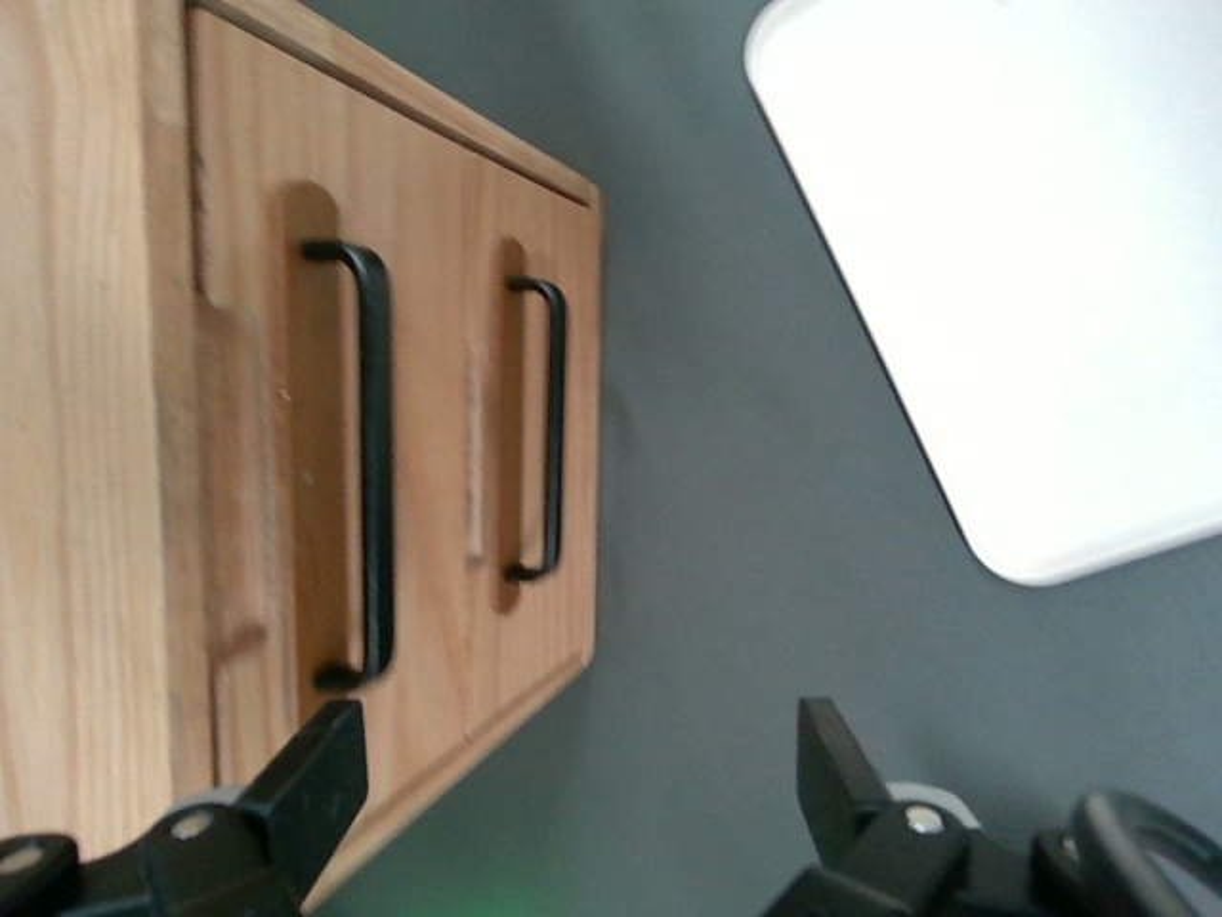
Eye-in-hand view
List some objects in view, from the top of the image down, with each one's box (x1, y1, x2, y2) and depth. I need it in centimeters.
- wooden cabinet: [0, 0, 601, 885]; 22.9 cm
- white rectangular panel: [747, 0, 1222, 585]; 41.7 cm

